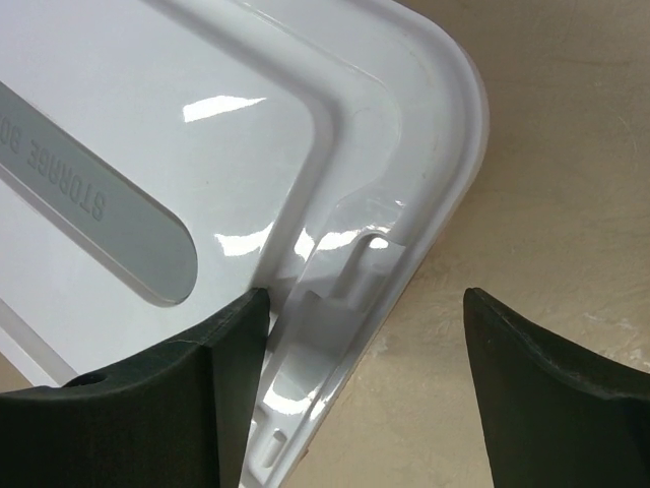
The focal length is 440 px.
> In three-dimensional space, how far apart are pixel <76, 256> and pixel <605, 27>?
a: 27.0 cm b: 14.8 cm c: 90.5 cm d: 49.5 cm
a
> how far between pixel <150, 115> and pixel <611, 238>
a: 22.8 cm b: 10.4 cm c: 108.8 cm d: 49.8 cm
a
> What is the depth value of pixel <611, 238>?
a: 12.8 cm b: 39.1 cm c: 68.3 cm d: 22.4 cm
d
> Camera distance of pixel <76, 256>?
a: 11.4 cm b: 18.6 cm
b
